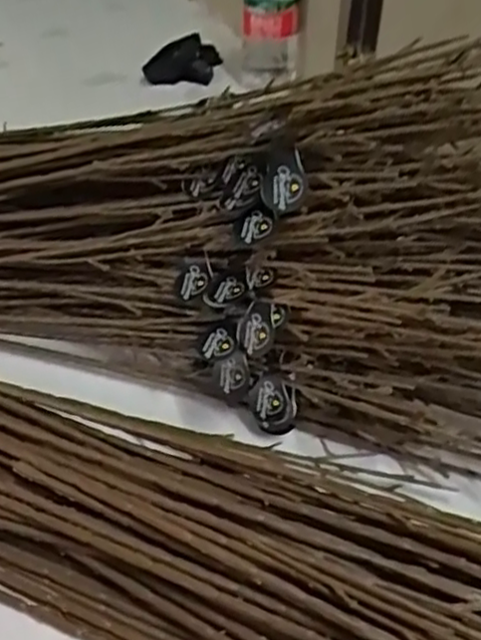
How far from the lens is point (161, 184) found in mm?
436

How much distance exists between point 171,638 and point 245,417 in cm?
15.9

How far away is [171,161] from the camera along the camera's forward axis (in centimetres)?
41.7

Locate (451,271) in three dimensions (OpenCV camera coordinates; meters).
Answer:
(0.114, -0.025, 0.381)

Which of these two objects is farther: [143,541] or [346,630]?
[143,541]

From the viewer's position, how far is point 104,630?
12.42 inches

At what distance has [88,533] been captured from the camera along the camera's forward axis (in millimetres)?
327

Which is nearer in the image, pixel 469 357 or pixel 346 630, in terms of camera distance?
pixel 346 630

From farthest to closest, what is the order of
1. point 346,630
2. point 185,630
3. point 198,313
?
point 198,313, point 185,630, point 346,630

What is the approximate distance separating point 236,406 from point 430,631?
20.6cm

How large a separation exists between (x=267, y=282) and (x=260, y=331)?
0.032m

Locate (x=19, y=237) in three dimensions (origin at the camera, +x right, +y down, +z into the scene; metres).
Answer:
(-0.151, -0.055, 0.475)

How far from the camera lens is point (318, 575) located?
286mm

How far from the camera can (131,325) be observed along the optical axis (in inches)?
17.23

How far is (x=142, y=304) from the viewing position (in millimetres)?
430

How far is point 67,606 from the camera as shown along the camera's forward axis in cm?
32.4

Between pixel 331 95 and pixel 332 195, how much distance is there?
0.050 metres

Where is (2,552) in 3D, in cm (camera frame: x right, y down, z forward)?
(-12.9, 12.5, 35.0)

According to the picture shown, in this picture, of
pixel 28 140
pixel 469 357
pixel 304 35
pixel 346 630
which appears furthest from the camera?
pixel 304 35

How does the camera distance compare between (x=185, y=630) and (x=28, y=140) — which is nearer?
(x=185, y=630)

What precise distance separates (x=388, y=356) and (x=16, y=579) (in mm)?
239

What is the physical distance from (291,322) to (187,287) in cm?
6.5

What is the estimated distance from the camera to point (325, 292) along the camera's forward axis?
396 millimetres
